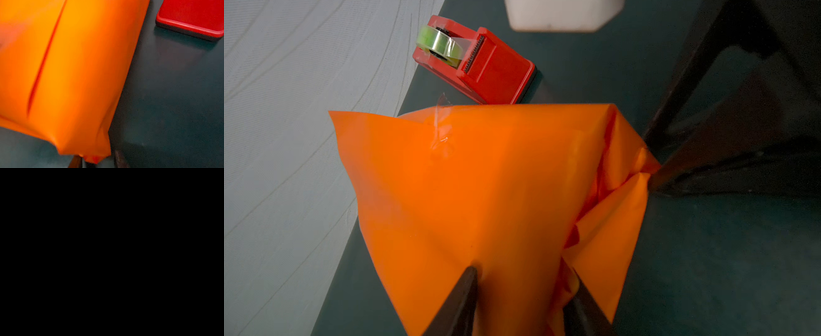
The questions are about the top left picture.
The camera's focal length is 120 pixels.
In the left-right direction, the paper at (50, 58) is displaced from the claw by 0.8 in to the left.
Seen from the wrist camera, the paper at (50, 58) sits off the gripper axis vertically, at 2.9 in up.
